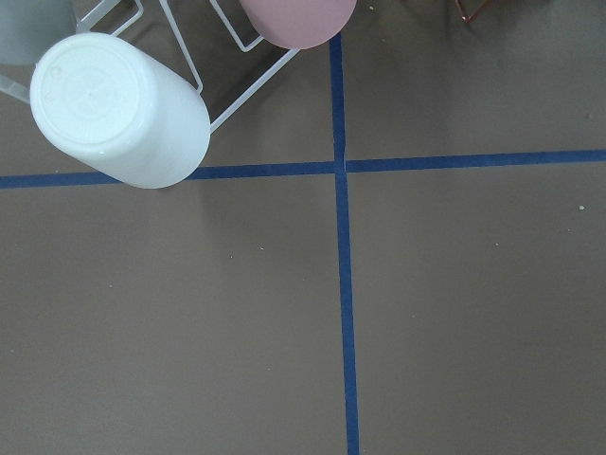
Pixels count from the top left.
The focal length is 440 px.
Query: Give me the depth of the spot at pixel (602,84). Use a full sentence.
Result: The camera sees the spot at pixel (602,84) at a depth of 14.0 in.
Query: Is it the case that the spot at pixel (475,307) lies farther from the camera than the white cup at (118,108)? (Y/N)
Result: Y.
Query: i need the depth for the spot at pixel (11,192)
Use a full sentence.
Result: From the viewpoint of this photo, the spot at pixel (11,192) is 13.8 in away.
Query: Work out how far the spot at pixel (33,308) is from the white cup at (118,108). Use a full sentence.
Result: The direct distance between the spot at pixel (33,308) and the white cup at (118,108) works out to 9.5 in.
